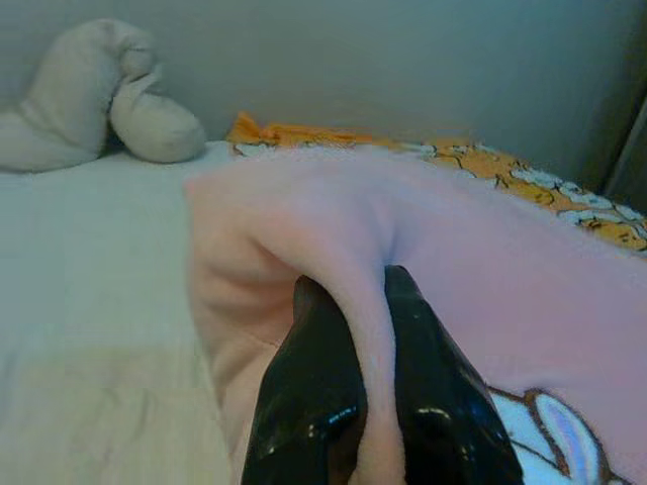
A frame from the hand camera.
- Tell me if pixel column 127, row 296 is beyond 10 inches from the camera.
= yes
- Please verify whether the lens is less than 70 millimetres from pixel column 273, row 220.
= no
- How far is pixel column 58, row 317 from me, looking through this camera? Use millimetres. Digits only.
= 486
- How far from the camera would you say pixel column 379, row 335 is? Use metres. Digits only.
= 0.06
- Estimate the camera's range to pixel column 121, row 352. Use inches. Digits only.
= 17
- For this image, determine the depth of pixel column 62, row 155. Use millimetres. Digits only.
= 858
